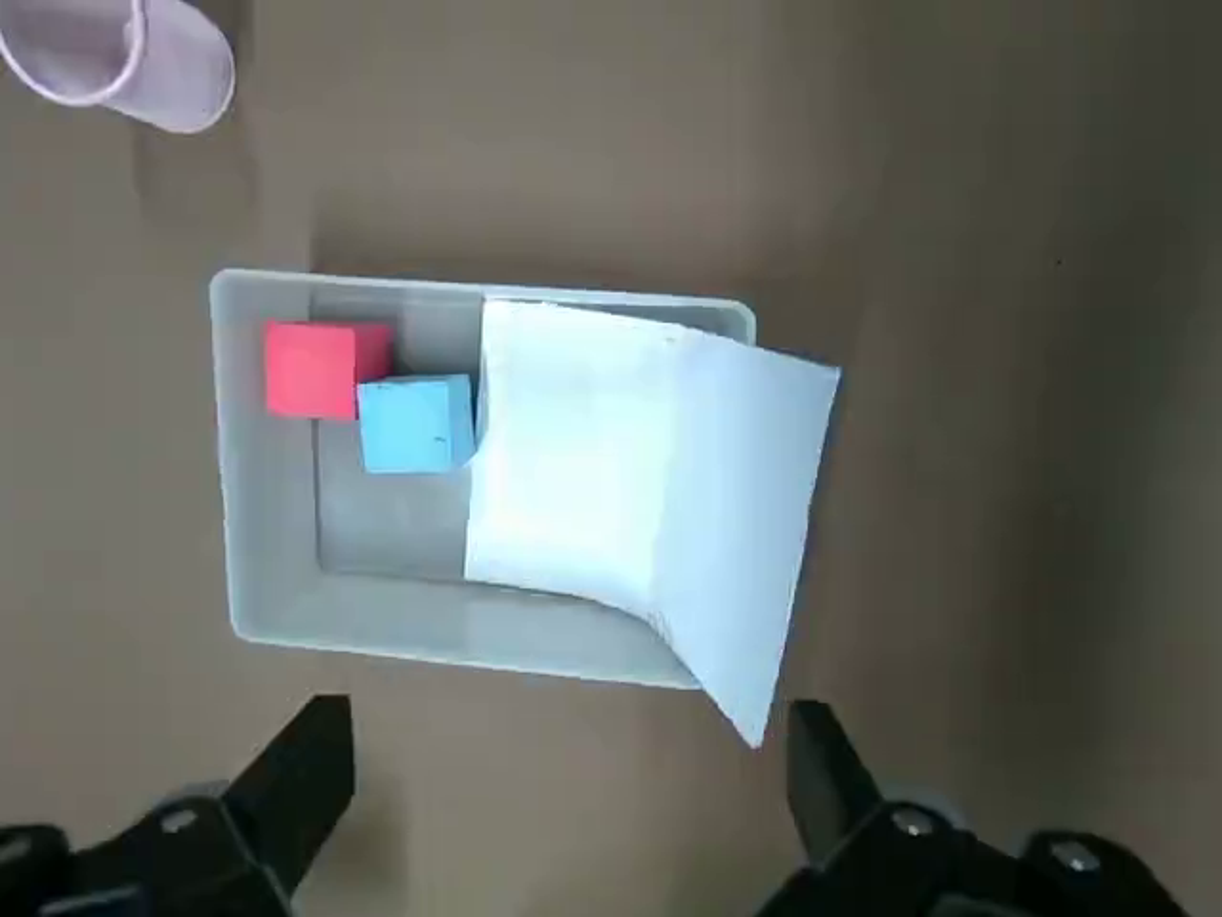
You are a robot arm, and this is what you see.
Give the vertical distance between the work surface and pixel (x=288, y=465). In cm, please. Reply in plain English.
It's 3 cm up.
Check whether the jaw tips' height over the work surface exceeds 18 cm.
Yep.
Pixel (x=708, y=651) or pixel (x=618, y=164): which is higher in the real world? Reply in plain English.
Pixel (x=708, y=651) is higher.
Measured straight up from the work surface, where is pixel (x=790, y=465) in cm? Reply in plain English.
It's 16 cm up.
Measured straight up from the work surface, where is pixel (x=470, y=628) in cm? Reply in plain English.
It's 6 cm up.
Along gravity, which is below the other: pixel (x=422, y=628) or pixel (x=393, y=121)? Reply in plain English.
It's pixel (x=393, y=121).
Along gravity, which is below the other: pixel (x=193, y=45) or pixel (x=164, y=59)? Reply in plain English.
It's pixel (x=193, y=45).
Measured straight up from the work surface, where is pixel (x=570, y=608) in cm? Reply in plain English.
Its height is 2 cm.
